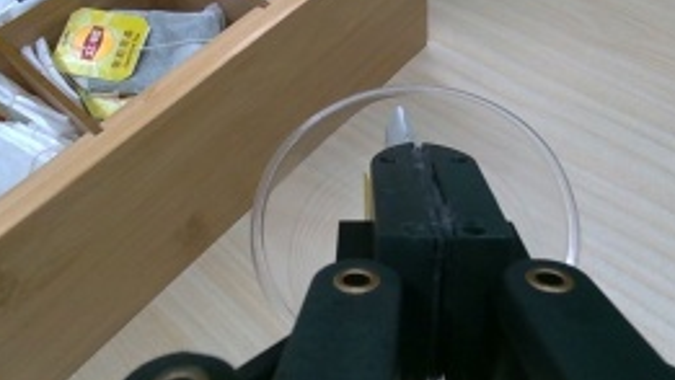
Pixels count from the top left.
Q: Considering the gripper fingers open to 0.6 inches, is the yellow-tagged tea bag at (96, 52) too wide to fit between them? Reply YES or NO.
A: YES.
Q: Please say which way the yellow-tagged tea bag at (96, 52) must be moved horizontally for it to be centred in this photo.
A: Right.
